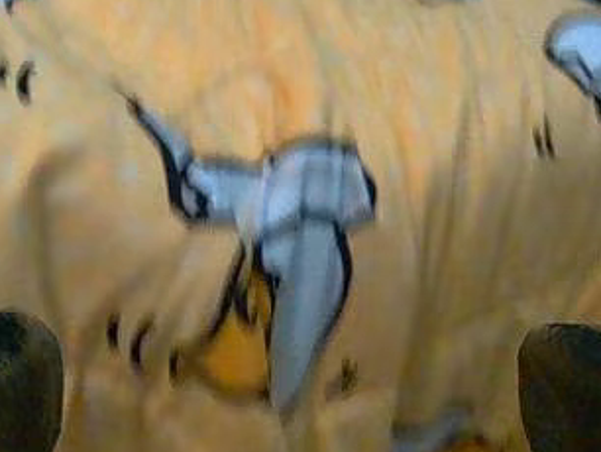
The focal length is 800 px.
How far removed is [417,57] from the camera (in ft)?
1.664

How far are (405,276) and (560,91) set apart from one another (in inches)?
7.09

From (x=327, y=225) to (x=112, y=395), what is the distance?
0.142 meters

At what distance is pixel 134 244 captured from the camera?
33.5 centimetres

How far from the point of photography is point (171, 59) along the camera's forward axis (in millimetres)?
448

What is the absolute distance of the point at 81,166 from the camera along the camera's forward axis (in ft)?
1.075

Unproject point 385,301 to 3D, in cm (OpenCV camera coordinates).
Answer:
(4.6, 4.3, 44.8)

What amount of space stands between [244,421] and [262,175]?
124 millimetres

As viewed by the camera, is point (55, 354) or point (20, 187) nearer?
point (55, 354)

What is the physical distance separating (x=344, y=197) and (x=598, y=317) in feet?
0.851

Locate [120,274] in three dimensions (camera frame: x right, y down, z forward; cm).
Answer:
(-7.8, 2.1, 33.8)

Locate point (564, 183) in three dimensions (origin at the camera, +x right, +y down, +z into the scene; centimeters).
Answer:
(16.8, -2.6, 53.1)

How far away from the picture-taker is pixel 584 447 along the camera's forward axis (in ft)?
0.303

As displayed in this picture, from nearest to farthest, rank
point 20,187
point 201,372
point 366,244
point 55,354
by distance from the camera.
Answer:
point 55,354 → point 20,187 → point 201,372 → point 366,244

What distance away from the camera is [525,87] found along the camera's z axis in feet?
1.721

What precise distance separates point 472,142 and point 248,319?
199mm

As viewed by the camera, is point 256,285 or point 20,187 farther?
point 256,285

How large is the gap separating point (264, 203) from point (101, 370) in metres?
0.118

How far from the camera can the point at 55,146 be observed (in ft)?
1.065

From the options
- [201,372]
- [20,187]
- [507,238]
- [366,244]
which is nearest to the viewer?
[20,187]

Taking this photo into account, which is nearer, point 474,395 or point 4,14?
point 4,14

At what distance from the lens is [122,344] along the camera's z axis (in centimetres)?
35.2

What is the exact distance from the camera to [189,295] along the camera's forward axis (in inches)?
13.56
